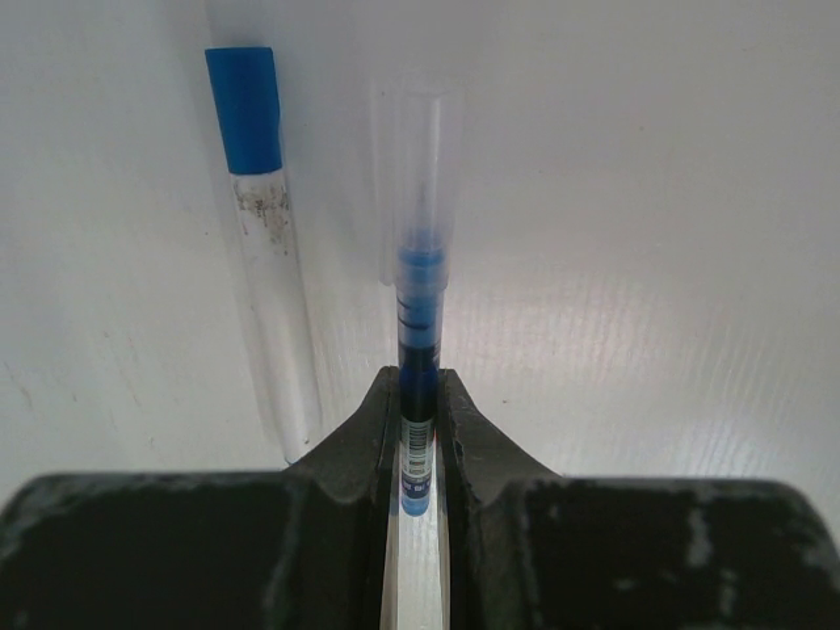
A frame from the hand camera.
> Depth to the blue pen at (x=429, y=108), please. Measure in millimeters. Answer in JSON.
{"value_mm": 142}
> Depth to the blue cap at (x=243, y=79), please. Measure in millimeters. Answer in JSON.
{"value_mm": 129}
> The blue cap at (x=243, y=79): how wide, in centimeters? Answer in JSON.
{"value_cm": 1.6}
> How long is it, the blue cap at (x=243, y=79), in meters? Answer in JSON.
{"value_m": 0.031}
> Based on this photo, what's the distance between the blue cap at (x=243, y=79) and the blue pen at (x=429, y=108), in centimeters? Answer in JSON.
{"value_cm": 4.9}
